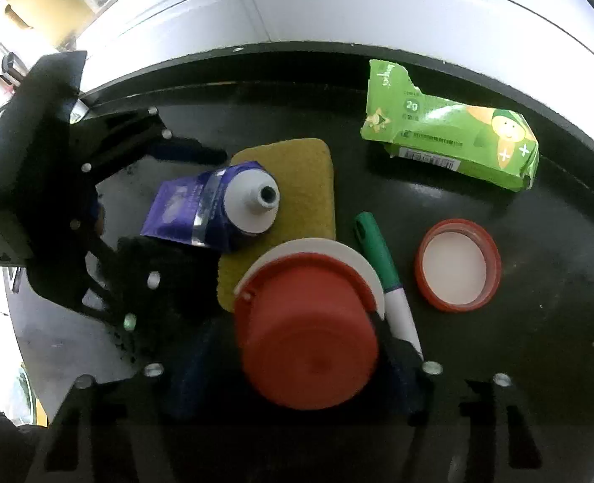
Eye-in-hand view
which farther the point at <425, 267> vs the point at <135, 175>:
the point at <135, 175>
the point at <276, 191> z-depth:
11.4 cm
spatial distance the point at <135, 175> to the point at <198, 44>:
16.4 cm
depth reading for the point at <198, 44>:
21.0 cm
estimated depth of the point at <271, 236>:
13.1 cm
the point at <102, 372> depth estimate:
16.3 cm
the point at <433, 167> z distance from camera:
15.4 cm
